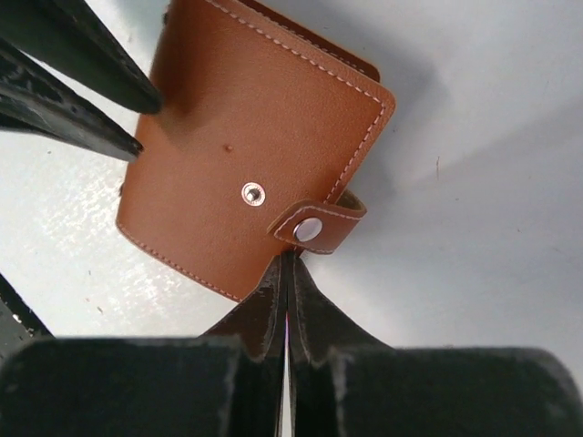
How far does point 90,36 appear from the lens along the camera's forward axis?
98 mm

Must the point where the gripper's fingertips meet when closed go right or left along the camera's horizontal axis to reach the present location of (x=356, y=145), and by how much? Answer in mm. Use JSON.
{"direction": "right", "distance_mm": 21}

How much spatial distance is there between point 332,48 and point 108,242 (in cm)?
14.4

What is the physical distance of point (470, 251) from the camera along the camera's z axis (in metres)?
0.142

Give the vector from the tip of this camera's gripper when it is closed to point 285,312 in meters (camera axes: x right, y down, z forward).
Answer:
(0.000, 0.005, -0.057)

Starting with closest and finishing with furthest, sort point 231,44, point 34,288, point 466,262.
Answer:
point 231,44 < point 466,262 < point 34,288

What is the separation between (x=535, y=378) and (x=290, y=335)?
0.053 m

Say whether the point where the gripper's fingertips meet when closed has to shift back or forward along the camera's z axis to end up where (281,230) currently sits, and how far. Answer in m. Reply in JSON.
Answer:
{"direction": "back", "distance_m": 0.027}

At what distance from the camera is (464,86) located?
0.121 m

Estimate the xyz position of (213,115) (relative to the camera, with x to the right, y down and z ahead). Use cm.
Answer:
(-2.6, -3.4, 12.9)

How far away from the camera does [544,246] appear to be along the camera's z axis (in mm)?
133

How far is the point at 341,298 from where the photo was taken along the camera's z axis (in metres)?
0.168

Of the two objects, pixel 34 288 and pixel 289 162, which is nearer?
pixel 289 162

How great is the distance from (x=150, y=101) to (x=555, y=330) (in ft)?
0.536

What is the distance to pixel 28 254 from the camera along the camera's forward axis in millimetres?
221

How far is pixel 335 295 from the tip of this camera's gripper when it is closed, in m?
0.032

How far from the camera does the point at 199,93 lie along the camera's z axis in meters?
0.127

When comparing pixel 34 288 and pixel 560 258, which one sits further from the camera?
pixel 34 288

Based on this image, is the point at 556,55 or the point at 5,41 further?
the point at 556,55

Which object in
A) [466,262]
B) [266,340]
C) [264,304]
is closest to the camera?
[266,340]

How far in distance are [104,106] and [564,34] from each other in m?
0.165

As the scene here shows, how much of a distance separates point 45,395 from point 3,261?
0.833 feet

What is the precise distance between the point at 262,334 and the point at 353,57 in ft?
0.302

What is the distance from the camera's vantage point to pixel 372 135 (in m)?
0.117

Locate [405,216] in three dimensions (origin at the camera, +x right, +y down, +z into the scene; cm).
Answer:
(4.2, -0.1, 14.4)

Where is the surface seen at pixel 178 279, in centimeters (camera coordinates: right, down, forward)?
(-5.5, 3.0, 19.3)

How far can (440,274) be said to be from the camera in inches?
5.87
